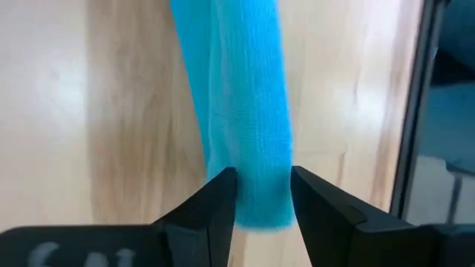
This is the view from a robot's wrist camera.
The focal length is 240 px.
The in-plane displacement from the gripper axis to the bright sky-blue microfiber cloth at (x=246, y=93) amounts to 0.007 metres to the left and 0.037 metres up.
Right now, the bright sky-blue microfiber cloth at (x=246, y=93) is 0.039 metres from the gripper tips.
